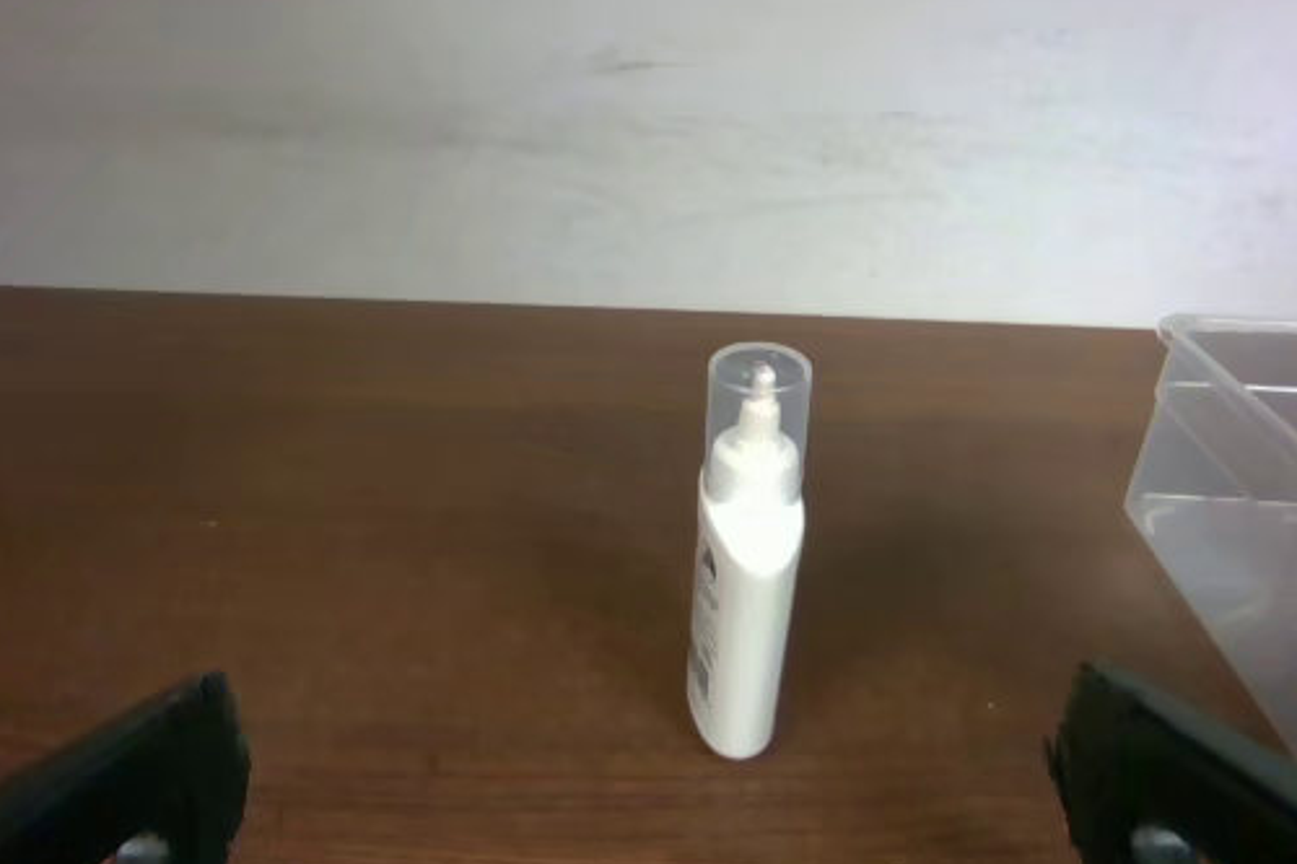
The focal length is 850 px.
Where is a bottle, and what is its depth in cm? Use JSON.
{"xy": [750, 512], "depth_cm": 24.5}
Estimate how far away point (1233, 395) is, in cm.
33.0
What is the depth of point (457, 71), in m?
0.544
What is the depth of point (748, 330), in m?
0.595
